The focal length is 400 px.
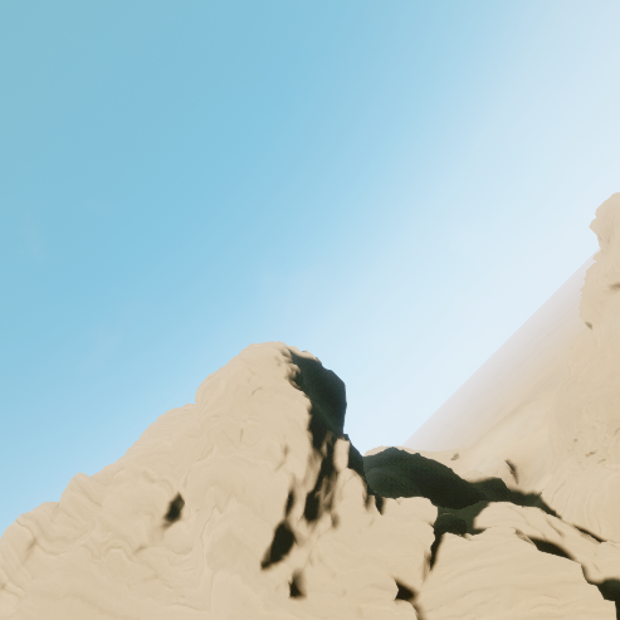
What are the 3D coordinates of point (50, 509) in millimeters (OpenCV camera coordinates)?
(-22648, 17647, 34337)

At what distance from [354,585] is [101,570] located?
1857 centimetres

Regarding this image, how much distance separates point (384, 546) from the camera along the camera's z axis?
80.9ft

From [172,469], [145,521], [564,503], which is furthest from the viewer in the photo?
[564,503]

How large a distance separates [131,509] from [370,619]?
19118 millimetres

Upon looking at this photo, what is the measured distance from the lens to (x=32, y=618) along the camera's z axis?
2680 centimetres

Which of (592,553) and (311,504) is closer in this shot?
(311,504)

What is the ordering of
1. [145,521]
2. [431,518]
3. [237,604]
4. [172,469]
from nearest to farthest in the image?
[237,604], [431,518], [145,521], [172,469]

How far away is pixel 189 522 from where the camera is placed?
29350mm

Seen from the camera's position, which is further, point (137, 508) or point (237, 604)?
point (137, 508)

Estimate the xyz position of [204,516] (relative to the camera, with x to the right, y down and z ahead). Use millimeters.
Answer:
(-7173, 14101, 26651)

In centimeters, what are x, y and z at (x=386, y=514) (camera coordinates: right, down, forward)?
(521, 1416, 2700)

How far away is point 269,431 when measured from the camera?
2840 cm

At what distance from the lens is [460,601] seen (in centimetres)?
2109

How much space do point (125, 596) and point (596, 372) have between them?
7207cm

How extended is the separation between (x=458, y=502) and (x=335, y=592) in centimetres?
3366

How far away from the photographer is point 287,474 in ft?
87.0

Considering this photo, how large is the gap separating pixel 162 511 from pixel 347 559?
46.8ft

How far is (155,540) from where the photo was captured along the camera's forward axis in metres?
29.1

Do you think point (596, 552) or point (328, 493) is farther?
point (596, 552)

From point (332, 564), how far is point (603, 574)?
19492 millimetres

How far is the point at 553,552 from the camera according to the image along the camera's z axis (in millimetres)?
29435

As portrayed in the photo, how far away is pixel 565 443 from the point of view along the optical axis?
66545 millimetres
